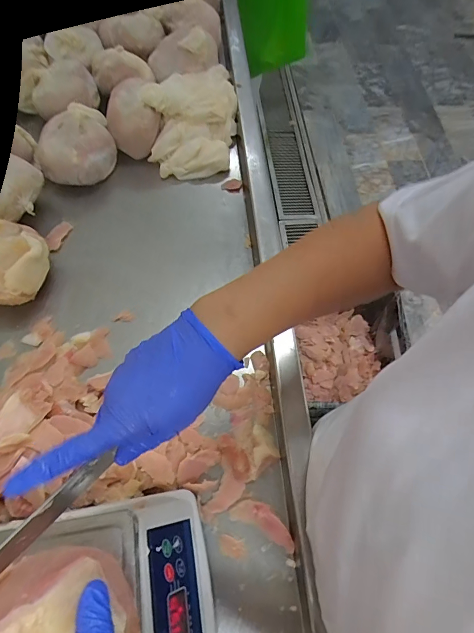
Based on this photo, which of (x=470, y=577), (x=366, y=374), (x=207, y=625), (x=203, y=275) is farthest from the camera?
(x=366, y=374)

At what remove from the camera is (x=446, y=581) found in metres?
0.18

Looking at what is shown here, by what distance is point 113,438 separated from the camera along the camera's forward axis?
10.42 inches

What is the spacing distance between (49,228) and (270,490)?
57.7 centimetres

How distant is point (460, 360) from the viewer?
8.35 inches

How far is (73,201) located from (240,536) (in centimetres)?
64.3

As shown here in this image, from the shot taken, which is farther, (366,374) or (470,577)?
(366,374)

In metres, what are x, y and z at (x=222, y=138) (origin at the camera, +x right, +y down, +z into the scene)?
(-0.029, -0.360, 0.767)

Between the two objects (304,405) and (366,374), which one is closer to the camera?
(304,405)

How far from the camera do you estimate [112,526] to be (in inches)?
14.26

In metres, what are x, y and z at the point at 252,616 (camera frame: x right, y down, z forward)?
(0.018, 0.359, 0.453)

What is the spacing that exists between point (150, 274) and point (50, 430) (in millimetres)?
298

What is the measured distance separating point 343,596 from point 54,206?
0.74 m

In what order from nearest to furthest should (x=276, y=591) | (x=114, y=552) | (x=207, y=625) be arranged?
(x=114, y=552) → (x=207, y=625) → (x=276, y=591)

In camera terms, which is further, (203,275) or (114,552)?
(203,275)

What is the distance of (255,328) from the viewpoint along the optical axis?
286 mm

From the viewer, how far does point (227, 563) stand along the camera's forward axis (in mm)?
471

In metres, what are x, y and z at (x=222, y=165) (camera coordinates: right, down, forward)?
(-0.028, -0.293, 0.734)

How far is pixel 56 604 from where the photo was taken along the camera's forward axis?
255 millimetres

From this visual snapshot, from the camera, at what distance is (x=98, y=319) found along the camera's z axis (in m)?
0.62

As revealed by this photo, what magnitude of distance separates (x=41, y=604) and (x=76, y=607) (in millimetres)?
23

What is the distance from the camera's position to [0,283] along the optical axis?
1.791 ft

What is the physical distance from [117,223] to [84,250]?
0.264ft
